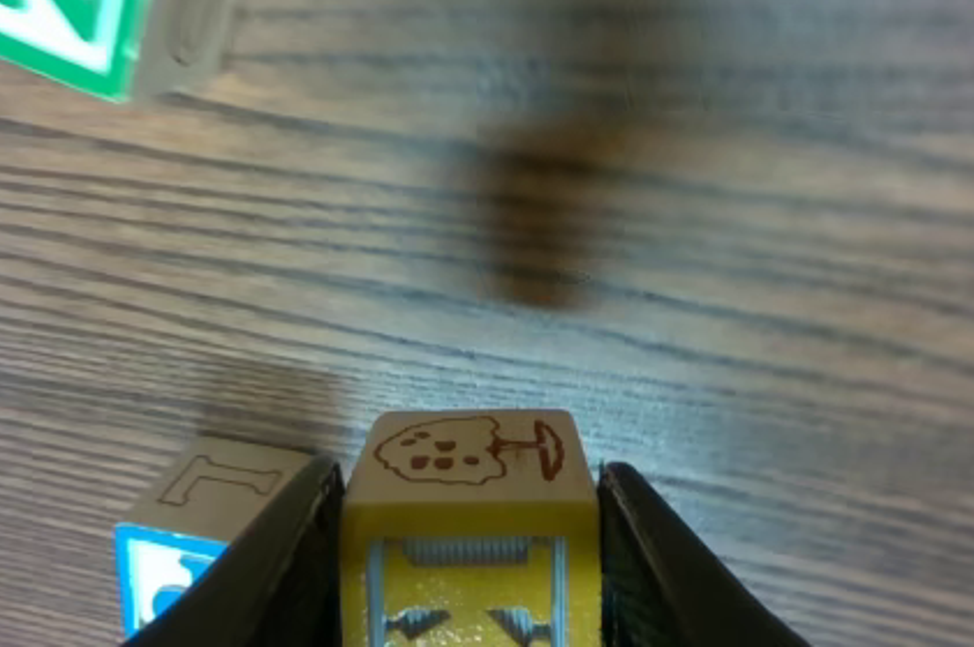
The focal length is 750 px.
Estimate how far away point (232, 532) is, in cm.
13.9
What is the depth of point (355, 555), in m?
0.083
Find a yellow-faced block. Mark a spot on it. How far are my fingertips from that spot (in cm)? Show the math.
Where the fingertips would meet: pixel (468, 503), depth ≈ 9.5 cm
Yellow-faced block: pixel (468, 558), depth ≈ 8.3 cm
Forward = object depth − fingertip depth = 8.3 − 9.5 = -1.2 cm
Right of the fingertips ≈ 0.0 cm
Down from the fingertips ≈ 0.2 cm
Total distance = √(forward² + right² + down²) = √((-1.2)² + 0.0² + 0.2²) = 1.2 cm
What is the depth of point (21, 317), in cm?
16.7
